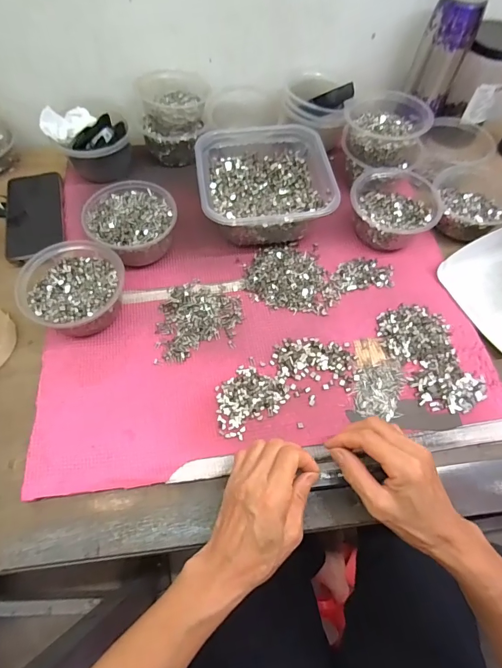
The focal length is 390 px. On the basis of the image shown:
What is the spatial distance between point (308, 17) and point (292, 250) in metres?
0.341

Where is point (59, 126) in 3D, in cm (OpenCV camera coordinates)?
(-26.6, -29.0, 54.3)

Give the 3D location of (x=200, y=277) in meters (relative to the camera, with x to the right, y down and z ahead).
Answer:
(-0.067, -0.075, 0.515)

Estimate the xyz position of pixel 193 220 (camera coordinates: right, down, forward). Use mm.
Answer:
(-82, -162, 554)

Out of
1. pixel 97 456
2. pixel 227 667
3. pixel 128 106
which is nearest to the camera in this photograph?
pixel 97 456

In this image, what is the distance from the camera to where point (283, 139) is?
1.789 feet

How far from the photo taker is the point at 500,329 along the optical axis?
482 mm

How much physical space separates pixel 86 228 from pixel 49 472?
10.99 inches

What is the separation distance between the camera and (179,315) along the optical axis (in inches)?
18.82

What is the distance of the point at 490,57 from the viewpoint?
0.570m

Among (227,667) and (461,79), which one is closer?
(227,667)

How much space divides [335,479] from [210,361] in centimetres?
18.5

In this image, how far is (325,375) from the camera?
1.471 ft

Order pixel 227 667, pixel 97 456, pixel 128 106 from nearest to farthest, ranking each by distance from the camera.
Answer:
pixel 97 456 < pixel 227 667 < pixel 128 106

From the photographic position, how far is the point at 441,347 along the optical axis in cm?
46.0

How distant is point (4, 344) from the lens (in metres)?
0.459

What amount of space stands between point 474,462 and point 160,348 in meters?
0.368

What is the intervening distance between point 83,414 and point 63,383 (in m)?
0.046

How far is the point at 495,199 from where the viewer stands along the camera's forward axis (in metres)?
0.561

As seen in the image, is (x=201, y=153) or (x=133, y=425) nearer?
(x=133, y=425)

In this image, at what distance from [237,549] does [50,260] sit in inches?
14.70

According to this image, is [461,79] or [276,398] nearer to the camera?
[276,398]

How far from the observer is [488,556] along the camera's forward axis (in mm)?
321
